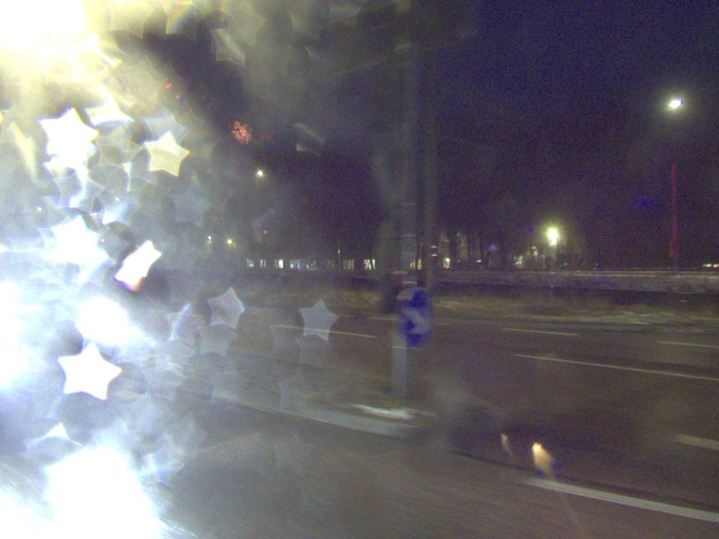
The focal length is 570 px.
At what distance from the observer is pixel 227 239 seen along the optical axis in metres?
76.8

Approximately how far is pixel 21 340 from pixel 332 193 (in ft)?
204

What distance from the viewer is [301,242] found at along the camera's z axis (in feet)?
215

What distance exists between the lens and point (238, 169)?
78.9 meters

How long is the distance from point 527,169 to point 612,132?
7298 millimetres

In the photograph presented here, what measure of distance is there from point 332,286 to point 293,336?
9.08 m

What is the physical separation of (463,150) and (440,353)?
45.8m

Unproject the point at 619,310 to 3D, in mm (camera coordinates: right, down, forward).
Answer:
(6285, 960, 14050)

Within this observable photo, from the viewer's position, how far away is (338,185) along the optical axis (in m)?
66.2

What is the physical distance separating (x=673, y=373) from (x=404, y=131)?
210 inches

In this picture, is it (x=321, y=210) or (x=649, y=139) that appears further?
(x=321, y=210)

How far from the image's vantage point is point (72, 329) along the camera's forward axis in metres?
6.01

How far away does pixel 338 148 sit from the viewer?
2603 inches

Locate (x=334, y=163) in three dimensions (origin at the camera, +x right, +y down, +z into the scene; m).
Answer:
(-2.81, -11.66, 63.82)

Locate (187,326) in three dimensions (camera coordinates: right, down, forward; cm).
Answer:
(-413, 133, 1345)

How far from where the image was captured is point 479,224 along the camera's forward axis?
58.4 metres

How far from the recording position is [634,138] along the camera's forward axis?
4768cm

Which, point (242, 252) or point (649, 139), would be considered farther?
point (242, 252)

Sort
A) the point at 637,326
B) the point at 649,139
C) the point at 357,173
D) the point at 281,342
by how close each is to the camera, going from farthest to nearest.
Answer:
the point at 357,173, the point at 649,139, the point at 637,326, the point at 281,342

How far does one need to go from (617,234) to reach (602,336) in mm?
40130

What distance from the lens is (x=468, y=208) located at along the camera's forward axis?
56029 millimetres

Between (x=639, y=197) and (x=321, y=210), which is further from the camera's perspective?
(x=321, y=210)

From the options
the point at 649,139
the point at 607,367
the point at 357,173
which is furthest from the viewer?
the point at 357,173
